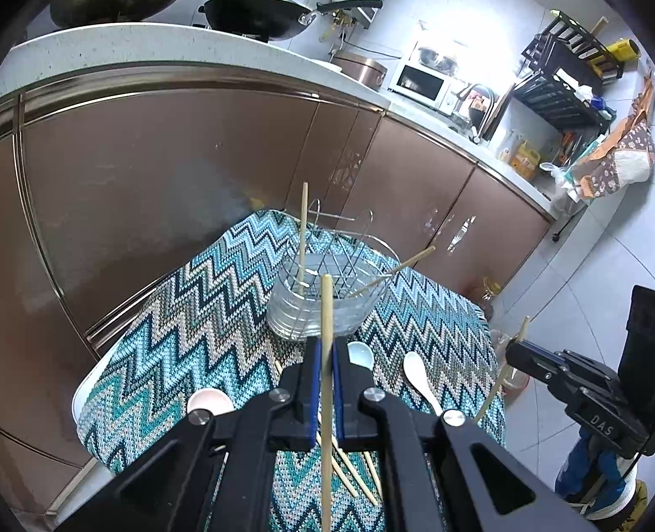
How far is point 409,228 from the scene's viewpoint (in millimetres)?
1176

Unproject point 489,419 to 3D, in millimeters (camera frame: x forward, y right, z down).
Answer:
(321, 276, 257)

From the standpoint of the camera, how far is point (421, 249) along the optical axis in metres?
1.19

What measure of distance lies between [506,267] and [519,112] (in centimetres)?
99.1

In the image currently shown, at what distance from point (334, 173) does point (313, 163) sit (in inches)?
8.51

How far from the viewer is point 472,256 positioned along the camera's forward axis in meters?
1.09

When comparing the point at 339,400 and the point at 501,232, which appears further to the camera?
the point at 501,232

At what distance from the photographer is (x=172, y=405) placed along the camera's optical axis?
0.22m

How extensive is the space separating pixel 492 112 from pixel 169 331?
1.76 metres

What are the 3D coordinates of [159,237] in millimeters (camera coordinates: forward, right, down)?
(332, -252, -45)

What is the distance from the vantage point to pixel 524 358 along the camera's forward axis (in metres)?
0.14

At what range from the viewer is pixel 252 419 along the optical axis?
0.07 m

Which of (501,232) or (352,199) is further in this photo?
(352,199)

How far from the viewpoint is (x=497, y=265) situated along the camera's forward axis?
1041 millimetres

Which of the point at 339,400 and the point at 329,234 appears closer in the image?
the point at 339,400

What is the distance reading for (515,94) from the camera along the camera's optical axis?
960mm

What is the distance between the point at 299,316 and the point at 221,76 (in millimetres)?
332
